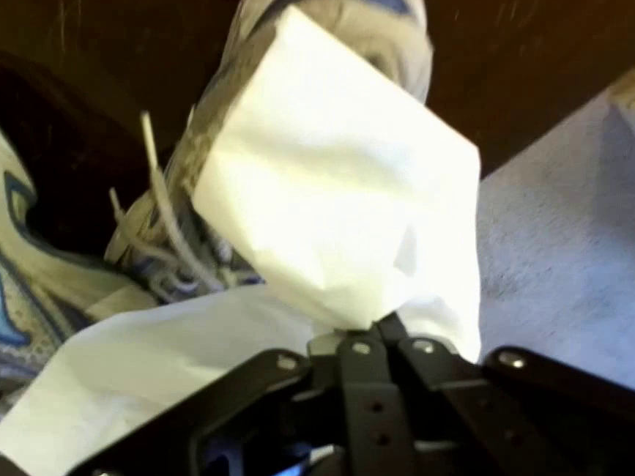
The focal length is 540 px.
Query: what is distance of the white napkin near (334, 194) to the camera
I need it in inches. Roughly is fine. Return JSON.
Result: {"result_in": 6}
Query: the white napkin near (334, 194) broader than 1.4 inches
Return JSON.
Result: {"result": true}
